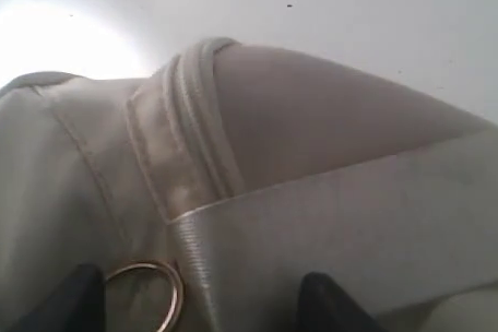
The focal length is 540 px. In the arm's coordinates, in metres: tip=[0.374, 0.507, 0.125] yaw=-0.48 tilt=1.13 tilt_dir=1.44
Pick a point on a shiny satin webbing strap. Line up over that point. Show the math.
Shiny satin webbing strap: pixel (412, 236)
Spot straight below the gripper: (221, 321)
Offset right in the image ~ 0.041 m
Offset up in the image ~ 0.020 m
Image right, in the arm's axes = (cos(yaw), sin(yaw)) = (cos(-0.48), sin(-0.48)) = (0.887, -0.462)
Image up, in the arm's axes = (-sin(yaw), cos(yaw)) = (0.462, 0.887)
Move = offset right * image right + offset up * image up = 0.041 * (0.887, -0.462) + 0.020 * (0.462, 0.887) = (0.046, -0.001) m
Goal = tip + move = (0.374, 0.507) + (0.046, -0.001) = (0.420, 0.506) m
Length of the move = sqrt(0.046**2 + (-0.001)**2) = 0.046 m
Already lined up (within 0.02 m)? 0.046 >= 0.02, so no
